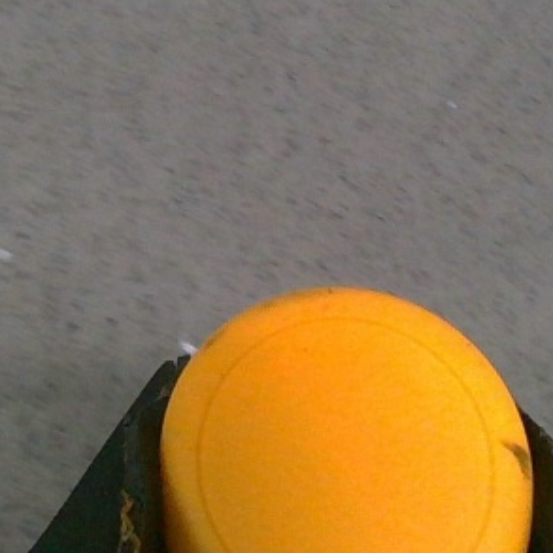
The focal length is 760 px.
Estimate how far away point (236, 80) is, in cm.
27.4
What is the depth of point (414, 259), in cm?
24.4
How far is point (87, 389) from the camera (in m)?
0.193
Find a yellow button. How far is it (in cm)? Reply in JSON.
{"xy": [348, 461], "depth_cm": 7.2}
